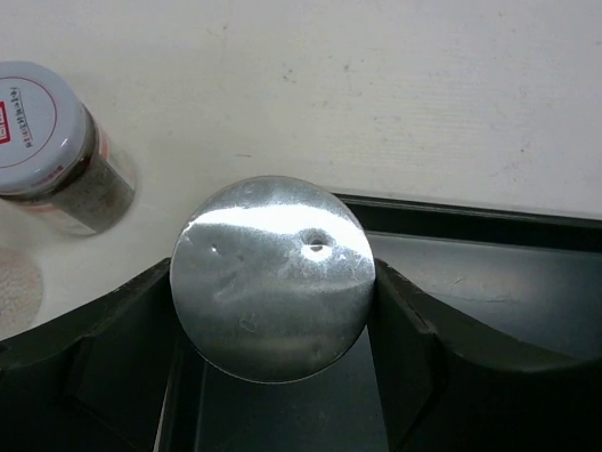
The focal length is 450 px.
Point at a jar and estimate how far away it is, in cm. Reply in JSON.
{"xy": [17, 136], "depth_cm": 19.2}
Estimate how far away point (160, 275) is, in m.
0.125
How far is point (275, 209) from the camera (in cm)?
12.3
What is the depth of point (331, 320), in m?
0.119
